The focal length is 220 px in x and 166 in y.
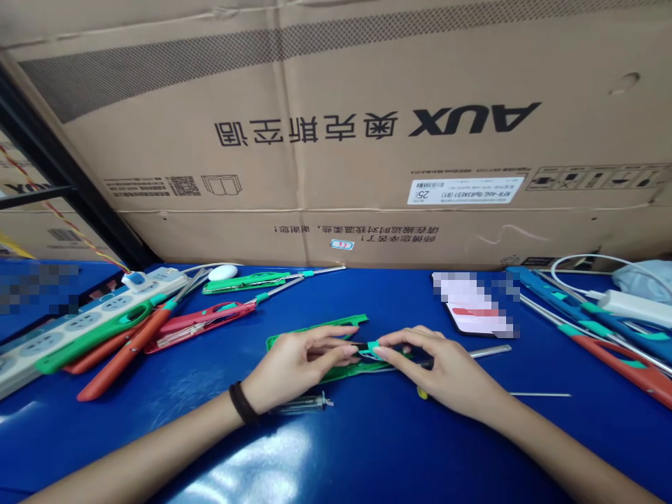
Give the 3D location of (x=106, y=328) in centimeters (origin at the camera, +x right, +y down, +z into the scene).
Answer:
(-32.7, 14.4, 29.3)

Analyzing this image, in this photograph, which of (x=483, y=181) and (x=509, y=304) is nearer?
(x=483, y=181)

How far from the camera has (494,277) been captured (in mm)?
419

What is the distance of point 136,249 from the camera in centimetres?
45.4

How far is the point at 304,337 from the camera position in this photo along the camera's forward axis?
0.234 metres

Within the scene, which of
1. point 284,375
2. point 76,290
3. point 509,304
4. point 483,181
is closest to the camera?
point 284,375

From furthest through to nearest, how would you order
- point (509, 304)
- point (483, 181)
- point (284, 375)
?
point (509, 304), point (483, 181), point (284, 375)

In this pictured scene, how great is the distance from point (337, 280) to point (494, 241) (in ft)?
0.967

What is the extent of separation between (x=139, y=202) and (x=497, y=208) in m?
0.602

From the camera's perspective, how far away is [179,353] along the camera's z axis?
0.289 metres

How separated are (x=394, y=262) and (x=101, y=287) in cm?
64.0

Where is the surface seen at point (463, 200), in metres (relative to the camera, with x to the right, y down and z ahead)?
(0.189, -0.103, 0.354)

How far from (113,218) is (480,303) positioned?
70.6 centimetres

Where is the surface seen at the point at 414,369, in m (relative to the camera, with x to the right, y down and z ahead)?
(0.075, 0.152, 0.227)

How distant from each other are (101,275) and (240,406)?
1.799 ft

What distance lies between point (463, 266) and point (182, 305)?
0.537 metres

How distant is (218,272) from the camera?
430mm

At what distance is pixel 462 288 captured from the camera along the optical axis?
0.425 meters

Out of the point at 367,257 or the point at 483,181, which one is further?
the point at 367,257

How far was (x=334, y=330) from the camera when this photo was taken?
0.863 ft

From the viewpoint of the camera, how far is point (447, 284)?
1.409ft

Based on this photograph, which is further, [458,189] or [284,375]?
[458,189]

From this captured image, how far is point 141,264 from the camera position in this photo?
0.475 m
